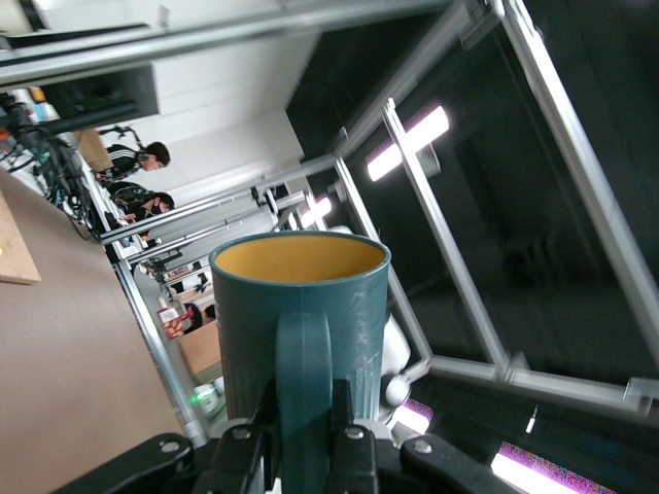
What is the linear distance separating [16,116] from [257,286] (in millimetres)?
1153

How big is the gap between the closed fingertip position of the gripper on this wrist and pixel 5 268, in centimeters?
67.3

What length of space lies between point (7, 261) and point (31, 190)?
0.487m

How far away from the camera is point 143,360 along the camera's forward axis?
4.935 feet

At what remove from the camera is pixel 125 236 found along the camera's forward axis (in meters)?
1.709

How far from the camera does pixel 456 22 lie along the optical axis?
103.2 centimetres

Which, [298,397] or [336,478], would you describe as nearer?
[336,478]

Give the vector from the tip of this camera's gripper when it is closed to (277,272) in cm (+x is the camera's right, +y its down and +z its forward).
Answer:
(-1.8, -5.1, 4.3)

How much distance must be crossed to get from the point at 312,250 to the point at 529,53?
2.985ft

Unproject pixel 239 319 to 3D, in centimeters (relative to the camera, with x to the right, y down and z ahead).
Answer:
(-3.5, 2.5, 14.8)

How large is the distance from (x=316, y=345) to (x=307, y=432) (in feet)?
0.091

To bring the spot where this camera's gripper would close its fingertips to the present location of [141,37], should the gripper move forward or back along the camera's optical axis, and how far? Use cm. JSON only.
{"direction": "forward", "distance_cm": 48.2}

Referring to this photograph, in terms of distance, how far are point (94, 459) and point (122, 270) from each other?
5.658ft

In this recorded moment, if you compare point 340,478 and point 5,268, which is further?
point 5,268

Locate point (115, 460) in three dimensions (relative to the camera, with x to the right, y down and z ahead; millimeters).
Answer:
(-57, 55, 103)

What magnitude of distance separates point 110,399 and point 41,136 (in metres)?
0.729

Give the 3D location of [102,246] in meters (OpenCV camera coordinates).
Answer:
(-0.990, -0.021, 1.705)

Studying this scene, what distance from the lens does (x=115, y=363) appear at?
1090 millimetres

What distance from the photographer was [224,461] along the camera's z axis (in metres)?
0.099

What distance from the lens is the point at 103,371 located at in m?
0.946

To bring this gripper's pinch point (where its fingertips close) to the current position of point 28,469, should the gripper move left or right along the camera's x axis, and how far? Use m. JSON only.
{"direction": "left", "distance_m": 0.356}

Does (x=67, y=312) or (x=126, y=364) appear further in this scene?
(x=126, y=364)

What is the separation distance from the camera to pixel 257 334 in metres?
0.146

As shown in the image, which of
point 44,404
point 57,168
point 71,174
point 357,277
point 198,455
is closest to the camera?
point 198,455

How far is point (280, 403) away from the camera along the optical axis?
0.127 m

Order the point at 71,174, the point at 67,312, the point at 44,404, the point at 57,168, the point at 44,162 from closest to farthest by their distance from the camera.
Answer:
the point at 44,404, the point at 67,312, the point at 44,162, the point at 57,168, the point at 71,174

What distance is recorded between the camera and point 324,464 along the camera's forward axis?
0.131 m
